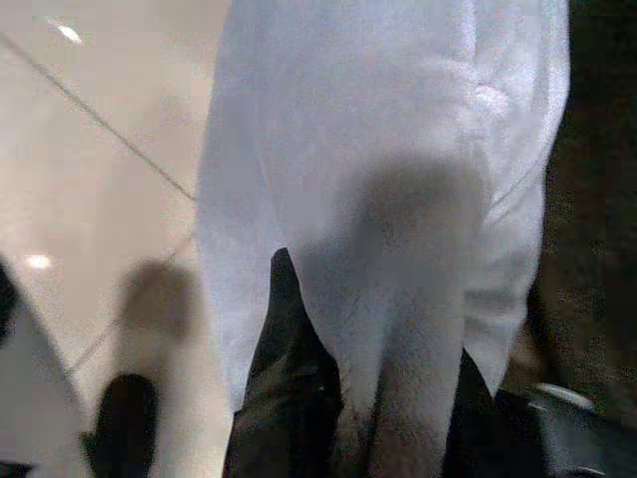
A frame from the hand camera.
how far apart the fabric at column 378, row 149 and pixel column 411, row 132
(in centimeters) Tell me briefly. Answer: Best guess: 0.6 centimetres.
From where the camera is, is pixel column 99, row 133 the more distant one compared to the fabric at column 378, row 149? (yes/no) Answer: yes
For this image, is the camera closer to pixel column 141, row 146 or not, when compared with pixel column 293, row 244? (yes/no) Answer: no
Pixel column 298, row 227 is how far from the camera? (in centimeters) Answer in a sentence. Answer: It's 6.8 centimetres away.
What's the range from the camera to pixel column 290, row 296? (in centimeters) Tell me briefly. Answer: 6.5 centimetres, roughly.
What's the as-the-crow-flies distance from pixel column 298, row 272 to pixel column 141, row 146? (in centimeters) Answer in a sentence. Answer: That's roughly 62.8 centimetres.
Checking: how far is pixel column 293, row 244 from pixel column 298, row 227? (in centimeters) Answer in a sentence. Answer: It's about 0.3 centimetres.
